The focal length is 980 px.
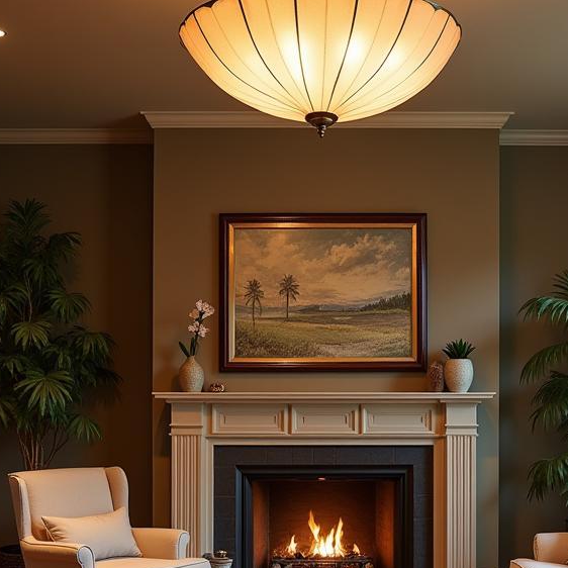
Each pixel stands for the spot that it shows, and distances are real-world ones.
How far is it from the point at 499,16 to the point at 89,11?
186 cm

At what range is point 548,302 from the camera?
563cm

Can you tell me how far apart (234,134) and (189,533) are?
2.45 metres

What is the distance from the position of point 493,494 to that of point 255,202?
91.2 inches

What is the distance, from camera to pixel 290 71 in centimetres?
331

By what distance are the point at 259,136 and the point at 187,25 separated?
2.73m

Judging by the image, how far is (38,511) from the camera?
16.7 feet

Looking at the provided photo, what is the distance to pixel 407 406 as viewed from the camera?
583 centimetres

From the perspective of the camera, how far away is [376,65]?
3.31m

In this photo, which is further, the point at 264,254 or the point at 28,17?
the point at 264,254

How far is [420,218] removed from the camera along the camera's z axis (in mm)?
6018

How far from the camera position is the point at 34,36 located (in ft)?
15.9

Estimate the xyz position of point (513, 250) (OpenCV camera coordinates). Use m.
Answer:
(1.50, -0.22, 6.35)

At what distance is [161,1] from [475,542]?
3.53 m

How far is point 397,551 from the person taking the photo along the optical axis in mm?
5859

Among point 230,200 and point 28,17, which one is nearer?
point 28,17

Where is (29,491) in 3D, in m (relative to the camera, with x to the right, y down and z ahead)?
(-1.32, 1.08, 5.09)

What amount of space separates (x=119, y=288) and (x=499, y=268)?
8.06ft

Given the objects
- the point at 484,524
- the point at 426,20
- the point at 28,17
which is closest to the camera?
the point at 426,20

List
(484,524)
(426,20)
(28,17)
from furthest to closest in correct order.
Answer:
(484,524)
(28,17)
(426,20)

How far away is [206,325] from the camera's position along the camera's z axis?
6.02m

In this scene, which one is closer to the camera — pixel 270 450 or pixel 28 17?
pixel 28 17

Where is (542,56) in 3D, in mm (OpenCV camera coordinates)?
(1316, -1159, 4999)
